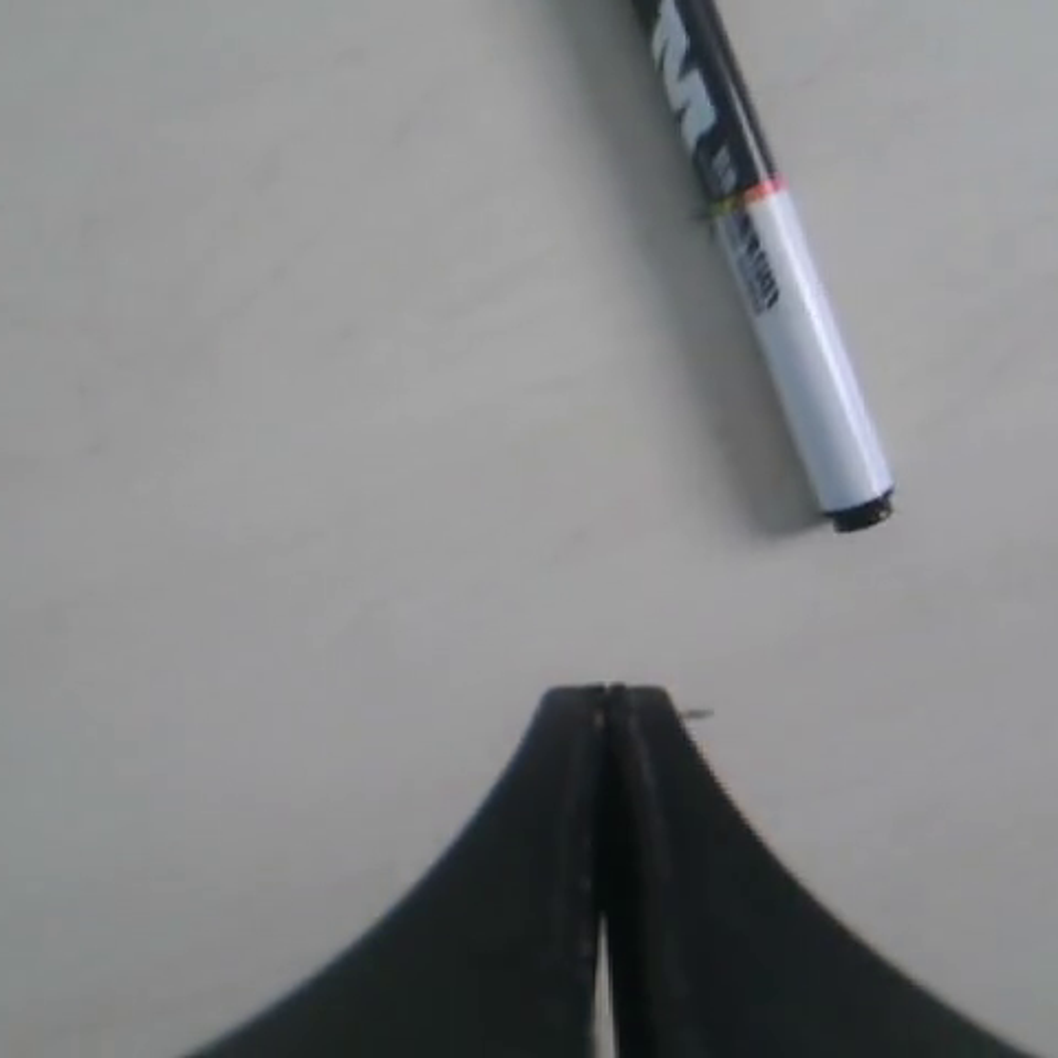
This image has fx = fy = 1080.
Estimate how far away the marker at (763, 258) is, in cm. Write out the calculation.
Real size ≈ 1.6 cm
Edge pixels: (733, 270), (808, 243)
Apparent size = √((808 - 733)² + (270 - 243)²) = 80 px
Depth = focal length · real size / apparent size = 1080 · 1.6 / 80 = 21.6 cm
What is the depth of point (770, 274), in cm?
22.1
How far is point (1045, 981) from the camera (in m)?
0.259
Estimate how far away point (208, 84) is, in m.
0.215
